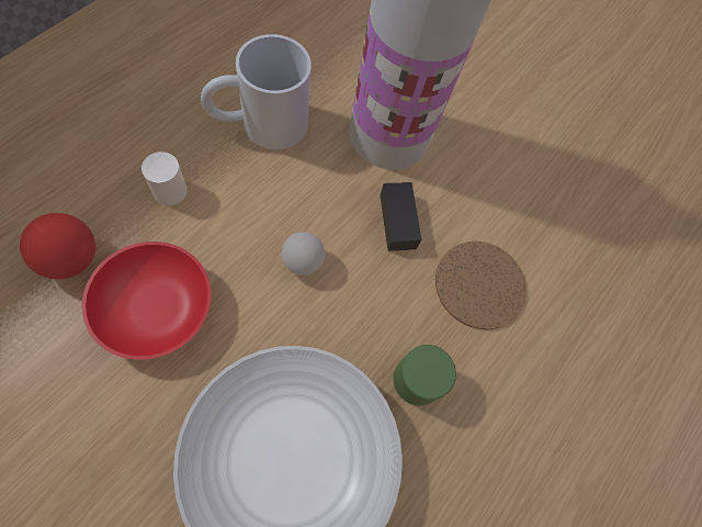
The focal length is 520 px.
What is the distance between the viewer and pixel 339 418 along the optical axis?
43.9 centimetres

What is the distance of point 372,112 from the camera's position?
1.563 feet

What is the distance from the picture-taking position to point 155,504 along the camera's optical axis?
405mm

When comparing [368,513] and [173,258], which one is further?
[173,258]

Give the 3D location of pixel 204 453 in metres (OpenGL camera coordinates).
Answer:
(-0.115, -0.150, -0.409)

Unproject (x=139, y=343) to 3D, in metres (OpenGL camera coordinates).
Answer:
(-0.180, -0.068, -0.442)

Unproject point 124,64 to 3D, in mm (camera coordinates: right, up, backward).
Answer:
(-243, 213, -556)

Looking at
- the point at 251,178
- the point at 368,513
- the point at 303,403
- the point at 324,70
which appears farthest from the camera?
the point at 324,70

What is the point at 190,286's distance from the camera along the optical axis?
0.47 metres

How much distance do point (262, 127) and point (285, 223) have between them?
0.10 metres

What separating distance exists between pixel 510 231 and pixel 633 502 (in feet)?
0.87

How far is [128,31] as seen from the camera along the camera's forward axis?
0.57 m

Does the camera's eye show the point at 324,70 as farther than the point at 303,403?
Yes

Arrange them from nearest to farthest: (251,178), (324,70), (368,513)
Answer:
1. (368,513)
2. (251,178)
3. (324,70)

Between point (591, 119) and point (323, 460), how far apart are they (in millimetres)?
477

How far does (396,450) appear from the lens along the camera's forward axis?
1.344 feet

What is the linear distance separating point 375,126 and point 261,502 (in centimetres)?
34.0

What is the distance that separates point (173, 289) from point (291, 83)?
0.785 feet

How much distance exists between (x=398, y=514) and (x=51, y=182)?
0.44 m

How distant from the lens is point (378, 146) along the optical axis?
1.680 ft

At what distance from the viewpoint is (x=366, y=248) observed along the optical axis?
1.663 feet

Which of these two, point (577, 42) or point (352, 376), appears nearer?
point (352, 376)

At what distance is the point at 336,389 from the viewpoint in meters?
0.44
